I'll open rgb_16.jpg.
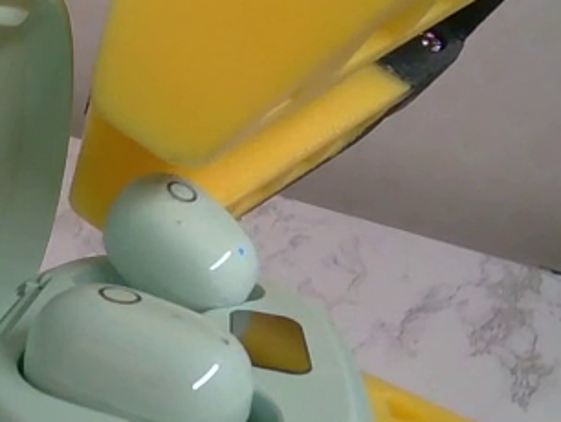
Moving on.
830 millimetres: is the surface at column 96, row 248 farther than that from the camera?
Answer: No.
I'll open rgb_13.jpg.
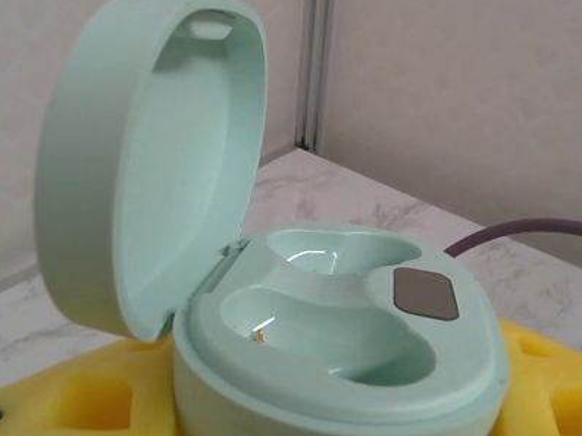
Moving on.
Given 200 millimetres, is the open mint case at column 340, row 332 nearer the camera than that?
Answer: Yes.
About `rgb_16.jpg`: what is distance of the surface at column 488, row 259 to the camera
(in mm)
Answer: The camera is 704 millimetres from the surface at column 488, row 259.
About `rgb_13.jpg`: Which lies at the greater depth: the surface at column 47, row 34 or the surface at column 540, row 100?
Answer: That would be the surface at column 540, row 100.
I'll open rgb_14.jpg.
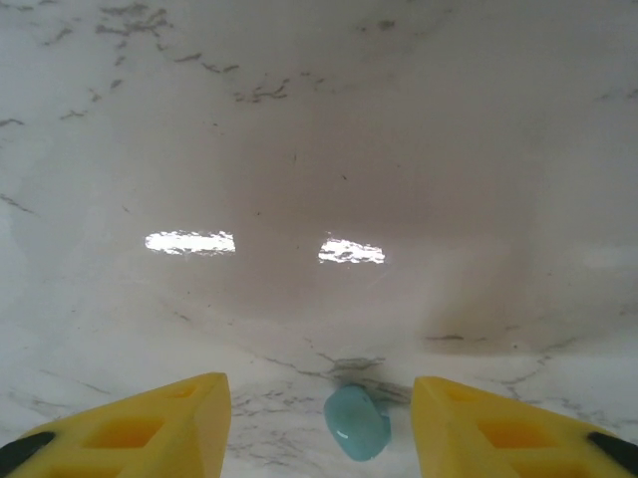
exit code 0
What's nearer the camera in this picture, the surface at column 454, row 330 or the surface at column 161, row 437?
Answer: Pretty sure it's the surface at column 161, row 437.
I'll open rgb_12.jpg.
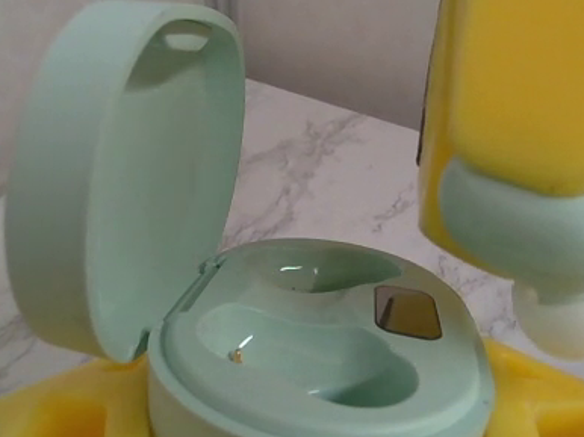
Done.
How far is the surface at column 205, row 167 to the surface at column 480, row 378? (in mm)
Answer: roughly 56 millimetres
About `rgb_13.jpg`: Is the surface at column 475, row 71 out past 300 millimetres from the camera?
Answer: Yes.
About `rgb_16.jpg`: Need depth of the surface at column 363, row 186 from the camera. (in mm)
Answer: Approximately 791 millimetres.
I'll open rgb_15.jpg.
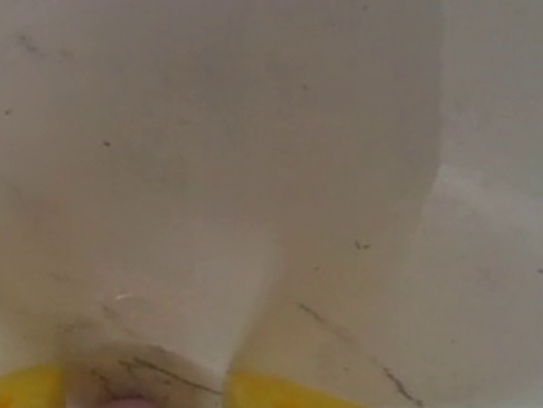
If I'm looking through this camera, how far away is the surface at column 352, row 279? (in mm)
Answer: It's roughly 83 millimetres from the lens.
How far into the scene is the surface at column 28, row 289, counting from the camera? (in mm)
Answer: 80 millimetres from the camera.
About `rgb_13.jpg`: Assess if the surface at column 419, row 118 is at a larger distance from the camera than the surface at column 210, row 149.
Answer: Yes.
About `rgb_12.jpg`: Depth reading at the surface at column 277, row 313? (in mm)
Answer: Around 75 millimetres.
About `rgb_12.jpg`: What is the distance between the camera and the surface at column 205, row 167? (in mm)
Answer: The surface at column 205, row 167 sits about 99 millimetres away.
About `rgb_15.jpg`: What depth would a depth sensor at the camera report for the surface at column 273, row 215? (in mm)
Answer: Somewhere near 75 millimetres.
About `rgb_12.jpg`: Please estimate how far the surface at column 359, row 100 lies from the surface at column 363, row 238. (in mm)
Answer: Roughly 314 millimetres in a straight line.
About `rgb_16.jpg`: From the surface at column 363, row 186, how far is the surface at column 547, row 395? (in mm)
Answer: Just about 295 millimetres.
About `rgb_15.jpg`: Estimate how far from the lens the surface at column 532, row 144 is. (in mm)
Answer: It's about 72 millimetres away.
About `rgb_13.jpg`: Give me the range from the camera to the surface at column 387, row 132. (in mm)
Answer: Somewhere near 883 millimetres.
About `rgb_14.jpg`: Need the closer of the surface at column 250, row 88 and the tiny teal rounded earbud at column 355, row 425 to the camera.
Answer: The surface at column 250, row 88 sits closer.
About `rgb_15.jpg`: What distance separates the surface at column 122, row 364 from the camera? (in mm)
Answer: Close to 91 millimetres.
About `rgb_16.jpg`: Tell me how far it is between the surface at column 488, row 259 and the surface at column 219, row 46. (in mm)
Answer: ~666 millimetres
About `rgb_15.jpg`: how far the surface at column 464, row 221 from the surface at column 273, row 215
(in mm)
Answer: Somewhere around 18 millimetres.
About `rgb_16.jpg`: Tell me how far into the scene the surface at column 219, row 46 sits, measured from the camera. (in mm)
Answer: I'd say 70 millimetres.
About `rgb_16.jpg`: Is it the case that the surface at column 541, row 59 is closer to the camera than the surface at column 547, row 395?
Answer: No.
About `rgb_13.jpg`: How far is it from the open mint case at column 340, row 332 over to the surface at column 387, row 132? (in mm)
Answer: Estimated: 838 millimetres.
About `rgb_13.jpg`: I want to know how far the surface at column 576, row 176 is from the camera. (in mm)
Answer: Maybe 719 millimetres.
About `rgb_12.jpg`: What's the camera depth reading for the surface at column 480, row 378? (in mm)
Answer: It's 65 millimetres away.
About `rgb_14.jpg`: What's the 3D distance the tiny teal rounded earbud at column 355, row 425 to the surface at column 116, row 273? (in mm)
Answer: Just about 76 millimetres.
